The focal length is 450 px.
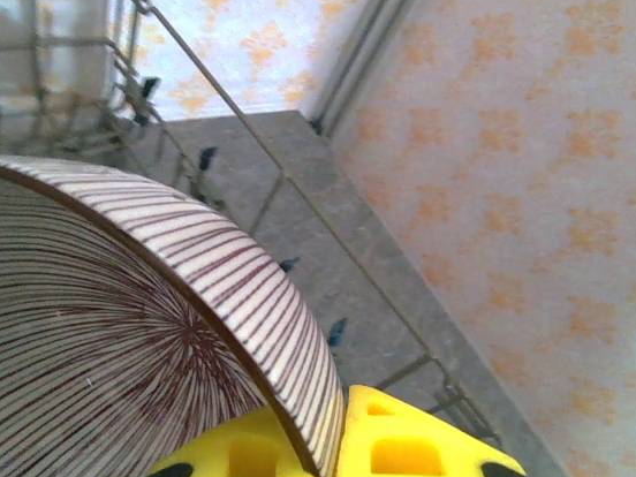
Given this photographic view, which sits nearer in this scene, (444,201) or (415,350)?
(415,350)

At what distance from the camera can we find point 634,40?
370 millimetres

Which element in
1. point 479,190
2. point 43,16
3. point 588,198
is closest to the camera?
point 43,16

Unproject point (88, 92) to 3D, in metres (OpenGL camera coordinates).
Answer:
(-0.216, 0.137, -0.432)

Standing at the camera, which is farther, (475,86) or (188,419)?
(475,86)

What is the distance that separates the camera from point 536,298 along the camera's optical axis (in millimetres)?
494

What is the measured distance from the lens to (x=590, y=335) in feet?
1.50

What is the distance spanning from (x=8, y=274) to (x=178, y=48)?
39.3cm

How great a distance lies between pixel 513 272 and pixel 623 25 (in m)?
0.26

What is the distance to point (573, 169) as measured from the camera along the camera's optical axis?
0.43 m

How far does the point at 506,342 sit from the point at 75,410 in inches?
20.23

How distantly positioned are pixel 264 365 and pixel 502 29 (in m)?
0.49

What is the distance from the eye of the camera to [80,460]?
12.0cm

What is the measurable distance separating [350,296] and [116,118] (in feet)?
0.98

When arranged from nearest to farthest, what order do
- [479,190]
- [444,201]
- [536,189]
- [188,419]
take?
[188,419] → [536,189] → [479,190] → [444,201]

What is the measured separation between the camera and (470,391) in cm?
45.9

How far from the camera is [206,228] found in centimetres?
7.5

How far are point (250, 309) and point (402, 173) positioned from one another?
553mm

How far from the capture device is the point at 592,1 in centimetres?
38.6

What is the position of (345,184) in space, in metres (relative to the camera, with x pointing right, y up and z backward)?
(0.035, 0.068, -0.572)

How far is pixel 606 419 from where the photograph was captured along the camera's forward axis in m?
0.47

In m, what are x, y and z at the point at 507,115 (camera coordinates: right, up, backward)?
(0.201, 0.130, -0.469)

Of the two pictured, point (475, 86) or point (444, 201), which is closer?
point (475, 86)
